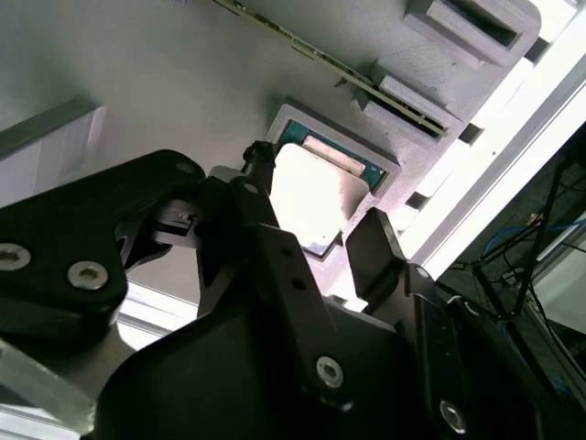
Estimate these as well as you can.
1. What is the depth value of the surface at (189,168) in centimetres?
About 11.0 cm
2. Based on this photo, what's the distance between the surface at (189,168) and the surface at (179,85) in centimetres?
About 6.0 cm
3. What's the distance from my viewpoint to the surface at (360,237) in centimetres?
About 15.4 cm
4. What's the straight distance from the surface at (169,365) over to the surface at (176,237) in centimetres?
About 4.9 cm
5. The surface at (179,85) — depth in centimetres?
About 15.2 cm
6. Of the two, the surface at (169,365) and the surface at (176,237), which one is farther back?
The surface at (176,237)
7. The surface at (518,371) — depth in centimetres?
About 9.1 cm
8. Can you tell how far the surface at (24,62) is from the camera in centimetres?
About 14.9 cm
